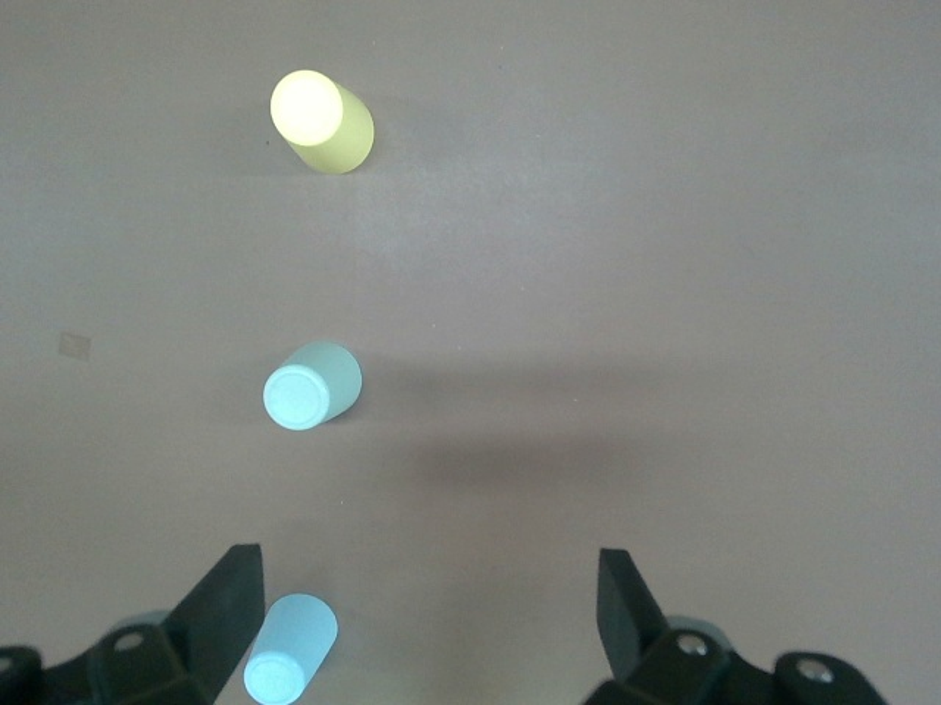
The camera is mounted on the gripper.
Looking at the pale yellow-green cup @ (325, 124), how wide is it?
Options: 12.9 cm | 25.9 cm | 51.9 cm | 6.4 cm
6.4 cm
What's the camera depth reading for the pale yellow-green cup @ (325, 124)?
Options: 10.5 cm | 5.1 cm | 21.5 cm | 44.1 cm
44.1 cm
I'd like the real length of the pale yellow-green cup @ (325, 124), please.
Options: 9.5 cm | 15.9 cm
9.5 cm
